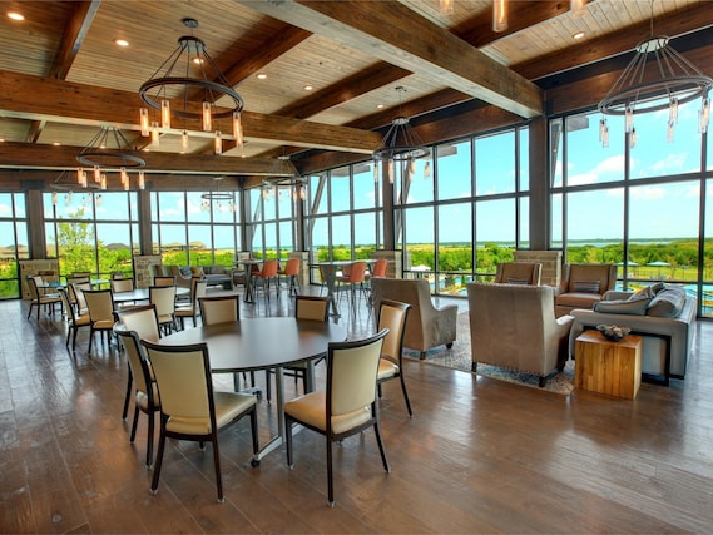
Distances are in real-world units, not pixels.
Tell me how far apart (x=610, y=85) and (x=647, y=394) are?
4922mm

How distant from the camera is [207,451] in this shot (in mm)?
2692

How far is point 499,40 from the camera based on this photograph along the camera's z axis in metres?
4.95

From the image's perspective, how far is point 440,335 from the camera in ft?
15.1

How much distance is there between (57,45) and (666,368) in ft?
24.2

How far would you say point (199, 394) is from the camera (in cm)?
217

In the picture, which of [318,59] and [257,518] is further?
[318,59]

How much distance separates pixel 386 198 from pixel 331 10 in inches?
261

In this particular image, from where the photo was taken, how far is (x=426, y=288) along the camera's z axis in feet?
14.1

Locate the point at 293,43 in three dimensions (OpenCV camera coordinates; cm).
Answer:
(-72, -258, 453)

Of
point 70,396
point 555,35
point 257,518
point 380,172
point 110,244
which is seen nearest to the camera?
point 257,518

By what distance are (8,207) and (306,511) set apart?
13.2 m

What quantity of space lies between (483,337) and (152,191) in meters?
12.4

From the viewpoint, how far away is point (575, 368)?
3550 mm

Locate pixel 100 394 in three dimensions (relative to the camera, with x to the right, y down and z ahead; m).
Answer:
(-2.44, 1.21, 3.78)

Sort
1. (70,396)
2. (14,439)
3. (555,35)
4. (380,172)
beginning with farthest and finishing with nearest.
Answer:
(380,172) > (555,35) > (70,396) > (14,439)

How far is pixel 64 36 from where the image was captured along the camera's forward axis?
4.45m

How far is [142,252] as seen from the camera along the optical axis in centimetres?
1291

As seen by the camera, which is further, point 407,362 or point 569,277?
point 569,277

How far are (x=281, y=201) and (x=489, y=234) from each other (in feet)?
24.5

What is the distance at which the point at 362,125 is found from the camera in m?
8.83

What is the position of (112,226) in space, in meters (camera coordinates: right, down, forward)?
(-7.72, -1.30, 12.49)

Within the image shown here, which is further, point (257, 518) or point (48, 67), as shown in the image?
point (48, 67)
